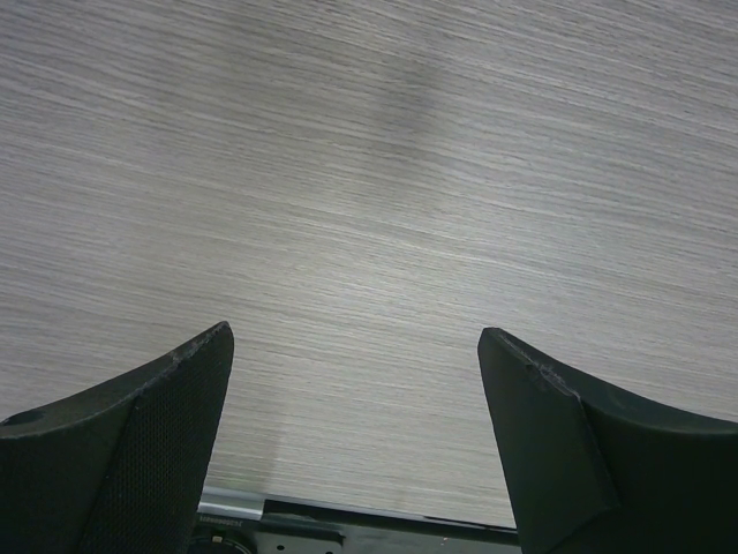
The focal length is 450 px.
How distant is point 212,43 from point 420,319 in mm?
194

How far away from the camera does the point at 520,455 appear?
11.3 centimetres

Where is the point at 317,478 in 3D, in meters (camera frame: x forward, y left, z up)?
(0.347, 0.040, -0.153)

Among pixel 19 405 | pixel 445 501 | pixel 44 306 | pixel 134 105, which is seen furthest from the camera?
pixel 445 501

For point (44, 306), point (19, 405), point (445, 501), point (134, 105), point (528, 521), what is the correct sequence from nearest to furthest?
1. point (528, 521)
2. point (134, 105)
3. point (44, 306)
4. point (19, 405)
5. point (445, 501)

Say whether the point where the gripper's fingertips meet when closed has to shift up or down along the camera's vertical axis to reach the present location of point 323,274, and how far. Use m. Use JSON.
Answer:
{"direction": "up", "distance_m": 0.022}

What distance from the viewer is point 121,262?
27.0cm

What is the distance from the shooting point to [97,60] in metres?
0.226

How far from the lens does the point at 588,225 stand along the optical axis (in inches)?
10.70

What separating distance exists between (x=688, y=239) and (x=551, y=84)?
0.134 metres

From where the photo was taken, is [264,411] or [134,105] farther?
[264,411]

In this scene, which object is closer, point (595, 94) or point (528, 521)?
point (528, 521)

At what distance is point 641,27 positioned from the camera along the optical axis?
0.229 m

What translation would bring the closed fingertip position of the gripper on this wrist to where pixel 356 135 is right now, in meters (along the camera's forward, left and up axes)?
(0.097, 0.004, 0.096)

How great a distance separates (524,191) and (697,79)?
10.5 cm

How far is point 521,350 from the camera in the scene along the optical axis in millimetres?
117

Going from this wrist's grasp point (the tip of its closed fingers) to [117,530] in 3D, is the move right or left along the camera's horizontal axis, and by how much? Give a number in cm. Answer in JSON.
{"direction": "left", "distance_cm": 4.1}

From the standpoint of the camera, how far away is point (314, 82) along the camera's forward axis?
23.4cm

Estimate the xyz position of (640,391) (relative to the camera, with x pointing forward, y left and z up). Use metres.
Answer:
(0.324, -0.196, -0.081)

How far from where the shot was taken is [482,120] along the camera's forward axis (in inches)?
9.64

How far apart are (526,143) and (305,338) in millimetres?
178

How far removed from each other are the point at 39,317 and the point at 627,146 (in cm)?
36.9

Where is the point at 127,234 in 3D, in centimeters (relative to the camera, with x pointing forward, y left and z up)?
(26.3, 14.2, 2.6)

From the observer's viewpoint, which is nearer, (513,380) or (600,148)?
(513,380)

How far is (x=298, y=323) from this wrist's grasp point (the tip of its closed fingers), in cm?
14.9

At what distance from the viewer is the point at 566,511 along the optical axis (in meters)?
0.089

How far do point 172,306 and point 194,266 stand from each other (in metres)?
0.033
